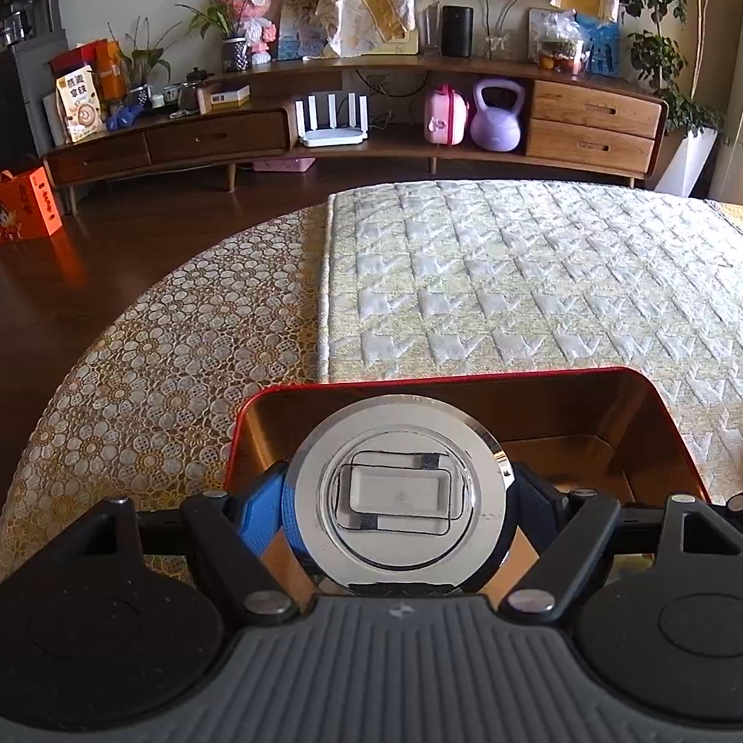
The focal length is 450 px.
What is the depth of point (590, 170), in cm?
142.2
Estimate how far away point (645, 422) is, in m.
0.18
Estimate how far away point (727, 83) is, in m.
1.20
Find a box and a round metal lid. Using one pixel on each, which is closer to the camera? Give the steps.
Box: at (28, 203), depth ~ 133.3 cm
Round metal lid: at (399, 483), depth ~ 12.8 cm
Depths: 12.8 < 133.3
Closer to the camera: round metal lid
